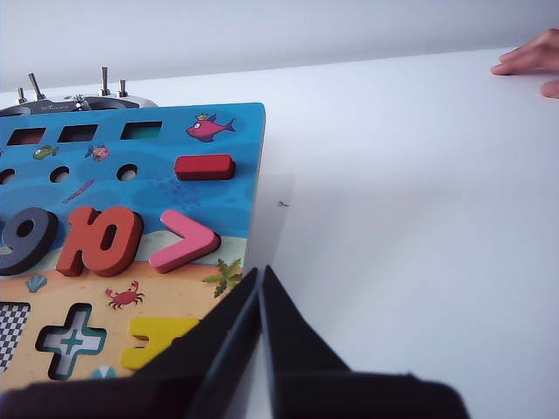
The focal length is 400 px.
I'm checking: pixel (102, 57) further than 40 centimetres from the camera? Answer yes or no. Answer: yes
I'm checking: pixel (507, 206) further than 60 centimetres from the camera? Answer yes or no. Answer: no
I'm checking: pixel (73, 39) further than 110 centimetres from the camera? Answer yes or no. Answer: no
